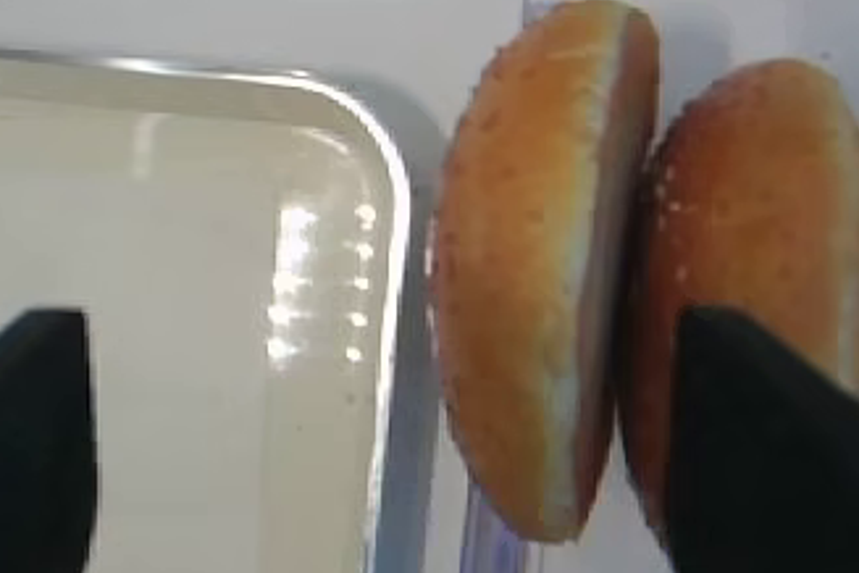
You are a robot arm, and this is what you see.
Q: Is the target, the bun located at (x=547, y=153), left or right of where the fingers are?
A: right
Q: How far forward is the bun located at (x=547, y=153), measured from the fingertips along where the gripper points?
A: about 6.7 cm
